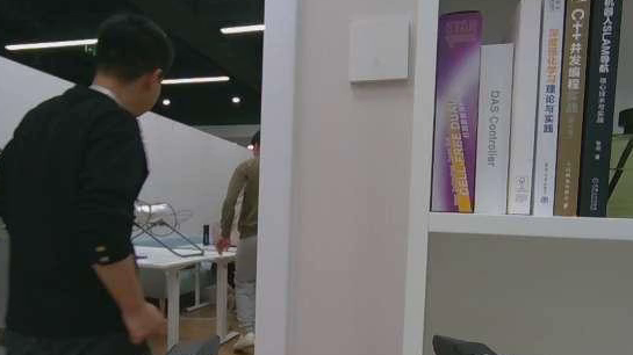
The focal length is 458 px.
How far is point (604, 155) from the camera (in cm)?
42.3
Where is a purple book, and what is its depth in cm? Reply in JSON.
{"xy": [458, 111], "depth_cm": 46.5}
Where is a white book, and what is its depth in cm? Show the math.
Location: (495, 128)
Endpoints: (478, 128), (509, 129)
Size in the image = √((509 − 478)² + (129 − 128)²) = 31 px
Actual size ≈ 3.0 cm
Depth = focal length × actual size / size in the image = 458 × 3.0 / 31 = 44.3 cm
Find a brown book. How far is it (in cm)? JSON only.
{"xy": [569, 84], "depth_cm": 42.9}
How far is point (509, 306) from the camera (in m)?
0.623
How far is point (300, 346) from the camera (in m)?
0.726
